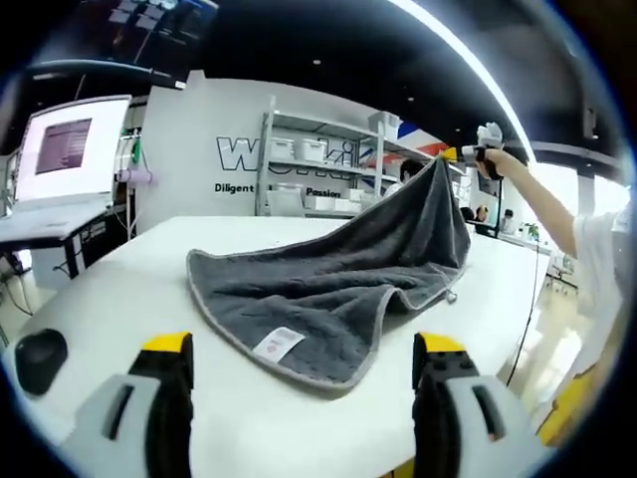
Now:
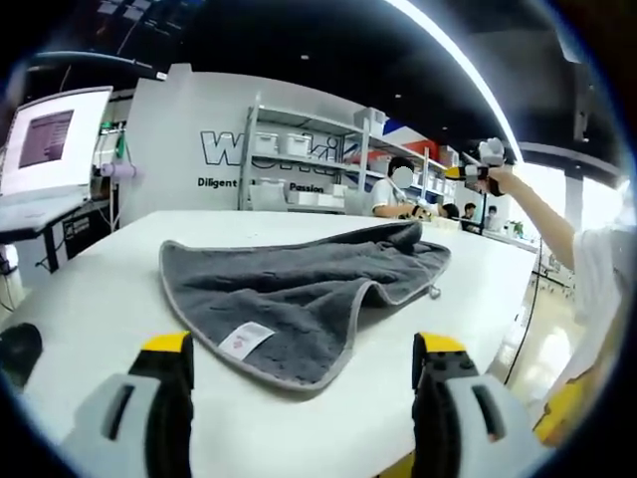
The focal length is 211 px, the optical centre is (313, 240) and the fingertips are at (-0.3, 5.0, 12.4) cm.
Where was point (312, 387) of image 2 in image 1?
[342, 386]
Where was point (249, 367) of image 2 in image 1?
[284, 370]
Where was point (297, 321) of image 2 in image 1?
[325, 325]
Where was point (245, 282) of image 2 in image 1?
[274, 289]
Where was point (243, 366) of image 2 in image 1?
[278, 369]
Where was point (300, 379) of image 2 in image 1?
[331, 379]
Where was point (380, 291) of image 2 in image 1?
[402, 296]
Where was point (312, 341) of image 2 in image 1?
[341, 344]
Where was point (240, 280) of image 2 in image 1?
[269, 287]
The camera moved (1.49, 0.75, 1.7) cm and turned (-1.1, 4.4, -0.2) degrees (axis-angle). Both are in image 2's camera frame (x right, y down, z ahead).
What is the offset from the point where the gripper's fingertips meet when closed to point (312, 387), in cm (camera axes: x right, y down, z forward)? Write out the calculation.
Same point in image 1: (342, 386)
Lens distortion: too large to triangulate
Estimated depth ≈ 13.9 cm
Right of the camera ≈ -0.1 cm
Down from the camera ≈ 11.8 cm
Offset = (right, down, depth) − fingertips = (-0.1, 11.8, 13.9) − (-0.3, 5.0, 12.4) = (0.2, 6.8, 1.5) cm
Between the fingers? no
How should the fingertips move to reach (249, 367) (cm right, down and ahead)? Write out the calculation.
Same point in image 1: (284, 370)
Lens distortion: too large to triangulate
Estimated depth ≈ 14.9 cm
Right of the camera ≈ -5.5 cm
Down from the camera ≈ 10.8 cm
Offset = (right, down, depth) − fingertips = (-5.5, 10.8, 14.9) − (-0.3, 5.0, 12.4) = (-5.2, 5.8, 2.5) cm
Between the fingers? no
